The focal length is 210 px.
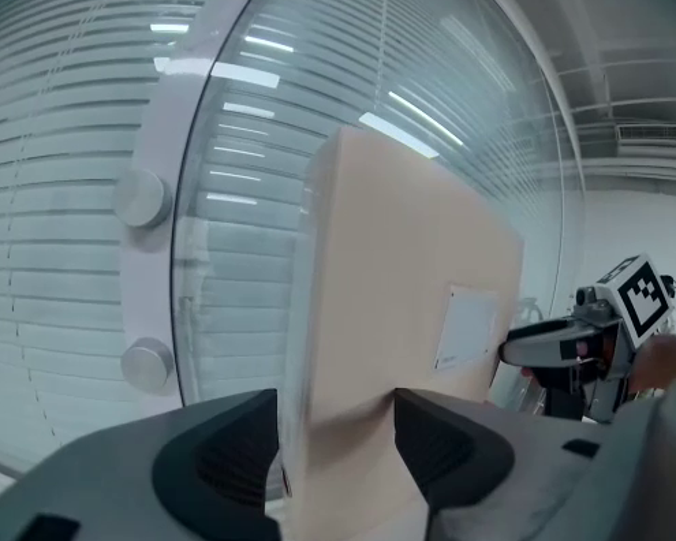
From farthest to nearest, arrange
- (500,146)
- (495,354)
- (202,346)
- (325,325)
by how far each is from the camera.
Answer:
(500,146) → (495,354) → (202,346) → (325,325)

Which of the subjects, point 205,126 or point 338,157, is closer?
point 338,157

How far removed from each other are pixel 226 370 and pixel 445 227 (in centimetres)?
18.8

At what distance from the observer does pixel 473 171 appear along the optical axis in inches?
10.71

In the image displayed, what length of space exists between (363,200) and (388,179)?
17 millimetres

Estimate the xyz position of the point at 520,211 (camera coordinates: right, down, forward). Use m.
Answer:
(0.416, -0.146, 0.374)

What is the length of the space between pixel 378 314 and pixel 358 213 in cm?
4.5

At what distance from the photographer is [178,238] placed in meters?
0.118

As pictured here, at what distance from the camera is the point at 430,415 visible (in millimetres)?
62

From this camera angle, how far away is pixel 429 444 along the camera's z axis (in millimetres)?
59

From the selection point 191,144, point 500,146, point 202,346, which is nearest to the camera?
point 191,144

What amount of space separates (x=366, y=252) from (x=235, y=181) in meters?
0.118

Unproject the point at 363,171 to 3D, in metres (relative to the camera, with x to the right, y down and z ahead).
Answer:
(0.011, -0.042, 0.084)

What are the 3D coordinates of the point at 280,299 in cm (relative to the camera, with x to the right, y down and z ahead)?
(-4.7, 2.4, 16.4)

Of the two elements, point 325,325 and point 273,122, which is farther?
point 273,122

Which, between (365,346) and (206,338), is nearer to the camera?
(365,346)

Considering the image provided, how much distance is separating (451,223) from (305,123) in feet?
0.472

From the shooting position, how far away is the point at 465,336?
0.374ft

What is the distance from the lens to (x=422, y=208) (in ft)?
0.315

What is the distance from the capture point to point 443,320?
10.4cm

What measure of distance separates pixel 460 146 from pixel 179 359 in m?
0.407

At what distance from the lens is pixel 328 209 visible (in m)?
0.079

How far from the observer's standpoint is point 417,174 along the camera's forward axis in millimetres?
93
